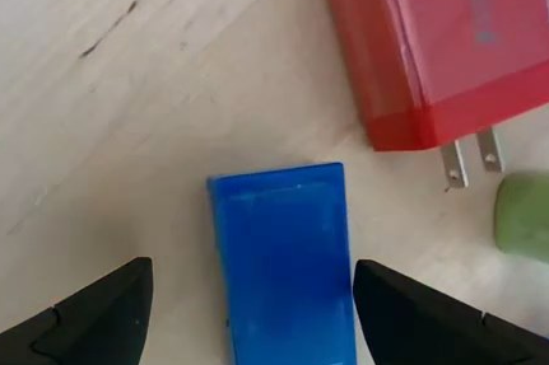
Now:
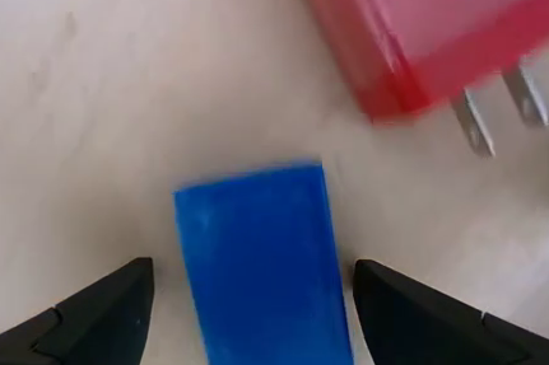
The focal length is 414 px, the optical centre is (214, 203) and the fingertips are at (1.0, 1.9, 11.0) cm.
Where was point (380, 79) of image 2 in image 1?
[401, 114]
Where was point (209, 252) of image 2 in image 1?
[242, 234]
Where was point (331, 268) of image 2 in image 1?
[342, 262]
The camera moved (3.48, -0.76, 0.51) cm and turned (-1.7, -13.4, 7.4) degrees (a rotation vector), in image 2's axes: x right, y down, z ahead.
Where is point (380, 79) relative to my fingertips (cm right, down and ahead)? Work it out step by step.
Same point in image 1: (401, 114)
Lens distortion: small
Corrected for the turn = (401, 114) rotated by (1.7, 13.4, -7.4) degrees = (519, 53)
Shift in x = 519 - 380 = 139 px
Pixels from centre = 519 - 214 = 305 px
Depth = (focal length · move right - pixels from centre · move ahead) / shift = (414 · 3.48 - 305 · 0.51) / 139 = (1440.72 - 155.55) / 139 = 1285.17 / 139 = 9.2 cm
Right of the camera = (x - centre x) · depth / focal length = (380 - 214) · 9.2 / 414 = 3.7 cm
Down from the camera = (y - centre y) · depth / focal length = (79 - 203) · 9.2 / 414 = -2.8 cm
Offset = (right, down, depth) - fingertips = (3.7, -2.8, 9.2) - (1.0, 1.9, 11.0) = (2.7, -4.7, -1.8) cm
Between the fingers? no
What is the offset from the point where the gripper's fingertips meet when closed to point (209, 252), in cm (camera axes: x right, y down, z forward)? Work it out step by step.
Same point in image 1: (242, 234)
Lens distortion: small
Corrected for the turn = (242, 234) rotated by (1.7, 13.4, -7.4) degrees = (346, 212)
Shift in x = 346 - 209 = 137 px
Pixels from centre = 346 - 214 = 132 px
Depth = (focal length · move right - pixels from centre · move ahead) / shift = (414 · 3.48 - 132 · 0.51) / 137 = (1440.72 - 67.32) / 137 = 1373.4 / 137 = 10.0 cm
Right of the camera = (x - centre x) · depth / focal length = (209 - 214) · 10.0 / 414 = -0.1 cm
Down from the camera = (y - centre y) · depth / focal length = (252 - 203) · 10.0 / 414 = 1.2 cm
Offset = (right, down, depth) - fingertips = (-0.1, 1.2, 10.0) - (1.0, 1.9, 11.0) = (-1.1, -0.7, -1.0) cm
Between the fingers? maybe
